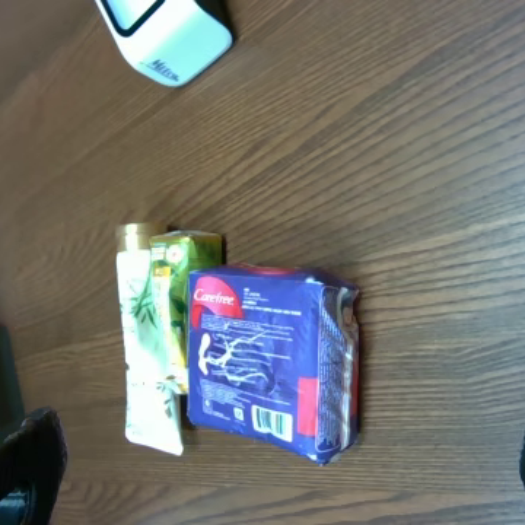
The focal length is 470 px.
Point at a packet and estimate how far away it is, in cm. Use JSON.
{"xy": [273, 340], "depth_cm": 31.1}
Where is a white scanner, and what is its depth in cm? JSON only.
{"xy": [172, 37], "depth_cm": 39.2}
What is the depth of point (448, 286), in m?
0.305
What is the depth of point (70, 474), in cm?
57.1
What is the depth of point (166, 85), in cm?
47.2
